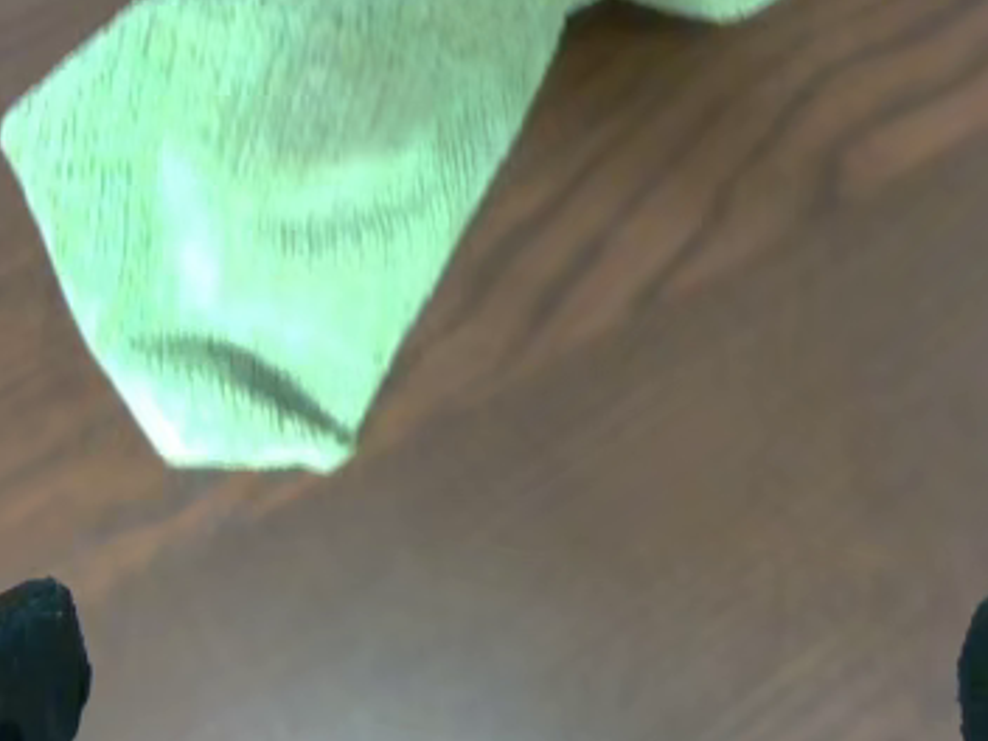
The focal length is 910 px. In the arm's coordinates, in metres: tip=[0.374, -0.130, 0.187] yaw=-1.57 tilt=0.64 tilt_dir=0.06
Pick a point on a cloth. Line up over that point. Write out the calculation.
Cloth: pixel (256, 147)
Going straight down, the gripper lands at: (545, 569)
Gap right in the image: about -0.080 m
Gap up in the image: about 0.117 m
Image right, in the arm's axes = (cos(yaw), sin(yaw)) = (cos(-1.57), sin(-1.57)) = (0.001, -1.000)
Image up, in the arm's axes = (-sin(yaw), cos(yaw)) = (1.000, 0.001)
Move = gap right * image right + gap up * image up = -0.080 * (0.001, -1.000) + 0.117 * (1.000, 0.001) = (0.117, 0.080) m
Target = tip + move = (0.374, -0.130) + (0.117, 0.080) = (0.491, -0.050) m
Length of the move = sqrt(0.117^2 + 0.080^2) = 0.142 m
Lined up before moving (within 0.02 m)? 0.142 >= 0.02, so no
